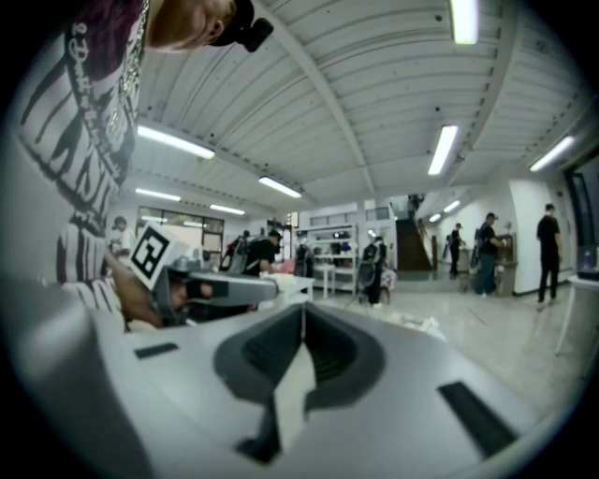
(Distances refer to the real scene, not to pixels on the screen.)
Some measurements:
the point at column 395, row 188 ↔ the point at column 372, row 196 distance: 0.66 metres
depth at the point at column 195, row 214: 4.78 metres
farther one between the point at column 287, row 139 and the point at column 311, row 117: The point at column 287, row 139
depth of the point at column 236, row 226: 6.04 metres
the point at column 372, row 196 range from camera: 3.67 metres
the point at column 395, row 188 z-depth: 3.30 metres
